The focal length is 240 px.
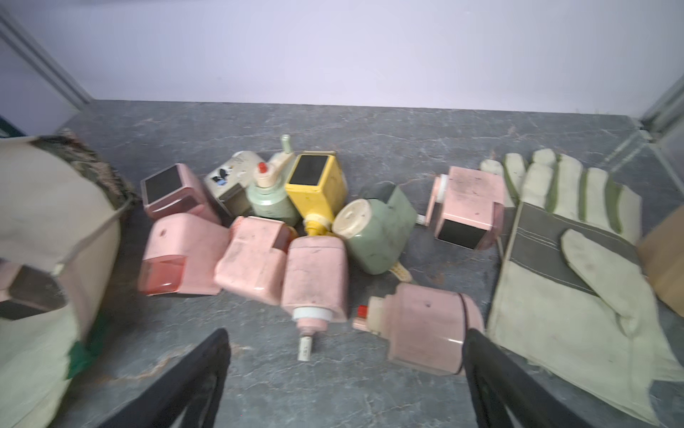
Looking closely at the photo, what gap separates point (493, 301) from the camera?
0.828 feet

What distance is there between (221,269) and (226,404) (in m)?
0.120

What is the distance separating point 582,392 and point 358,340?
198mm

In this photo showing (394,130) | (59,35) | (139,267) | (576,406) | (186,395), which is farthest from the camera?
(59,35)

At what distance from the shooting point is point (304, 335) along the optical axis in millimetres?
241

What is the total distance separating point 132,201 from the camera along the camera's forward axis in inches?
14.50

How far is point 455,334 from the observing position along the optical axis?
0.172m

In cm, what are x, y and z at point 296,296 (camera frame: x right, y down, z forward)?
(-3.9, 6.9, 20.4)

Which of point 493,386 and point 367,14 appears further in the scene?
point 367,14

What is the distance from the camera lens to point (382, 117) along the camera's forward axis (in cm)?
43.9

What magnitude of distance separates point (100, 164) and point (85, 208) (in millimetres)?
102

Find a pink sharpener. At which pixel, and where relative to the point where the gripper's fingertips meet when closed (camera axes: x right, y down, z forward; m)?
(426, 326), offset (0.061, 0.030, 0.082)

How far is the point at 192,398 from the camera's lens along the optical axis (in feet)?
0.253

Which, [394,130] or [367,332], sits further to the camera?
[394,130]

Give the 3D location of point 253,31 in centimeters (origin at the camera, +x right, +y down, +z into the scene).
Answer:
(-15.4, -28.4, 41.2)

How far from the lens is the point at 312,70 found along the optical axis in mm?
433

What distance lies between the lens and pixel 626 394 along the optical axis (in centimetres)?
19.9

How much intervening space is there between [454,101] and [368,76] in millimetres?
151
